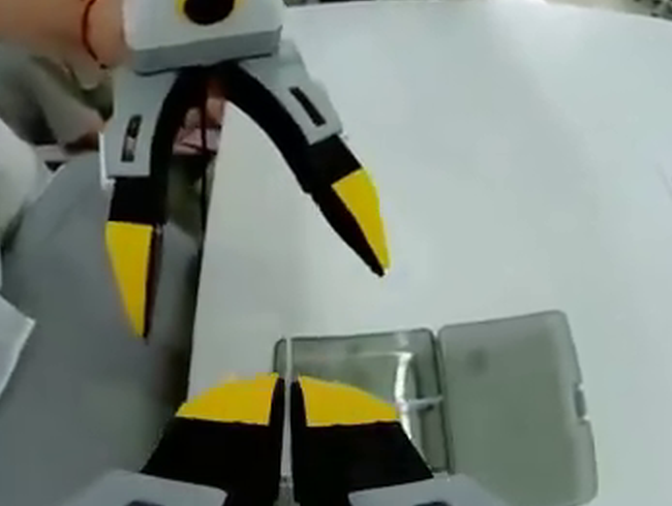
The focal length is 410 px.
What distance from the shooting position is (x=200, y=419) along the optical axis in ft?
0.269

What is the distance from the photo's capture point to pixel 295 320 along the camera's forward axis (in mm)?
344

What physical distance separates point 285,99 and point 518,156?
33.7cm

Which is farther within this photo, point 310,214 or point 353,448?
point 310,214

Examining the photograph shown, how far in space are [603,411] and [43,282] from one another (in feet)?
1.484

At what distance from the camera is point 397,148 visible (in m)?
0.443

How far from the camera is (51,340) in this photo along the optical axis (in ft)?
0.777

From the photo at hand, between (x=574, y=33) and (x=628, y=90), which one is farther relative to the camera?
(x=574, y=33)

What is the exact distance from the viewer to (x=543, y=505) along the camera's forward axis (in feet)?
0.747

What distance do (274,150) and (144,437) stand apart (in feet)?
1.082

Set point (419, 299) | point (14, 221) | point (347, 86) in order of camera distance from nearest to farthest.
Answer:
1. point (14, 221)
2. point (419, 299)
3. point (347, 86)

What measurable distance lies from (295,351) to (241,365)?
58mm

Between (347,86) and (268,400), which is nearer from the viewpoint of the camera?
(268,400)

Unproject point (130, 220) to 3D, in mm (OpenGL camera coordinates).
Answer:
(-85, 12, -155)

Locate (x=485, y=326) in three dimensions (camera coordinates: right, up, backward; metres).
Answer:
(0.114, -0.058, -0.297)

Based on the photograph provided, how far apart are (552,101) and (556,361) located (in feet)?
1.204

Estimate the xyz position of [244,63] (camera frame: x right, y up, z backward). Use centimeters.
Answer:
(-4.5, 9.5, -18.7)

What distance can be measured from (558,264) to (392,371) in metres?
0.190

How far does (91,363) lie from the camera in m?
0.263

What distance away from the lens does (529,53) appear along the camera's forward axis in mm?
542

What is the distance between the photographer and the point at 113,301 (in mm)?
291

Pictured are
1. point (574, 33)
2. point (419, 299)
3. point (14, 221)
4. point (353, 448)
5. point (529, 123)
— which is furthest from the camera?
point (574, 33)

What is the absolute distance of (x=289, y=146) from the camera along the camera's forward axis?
199 mm
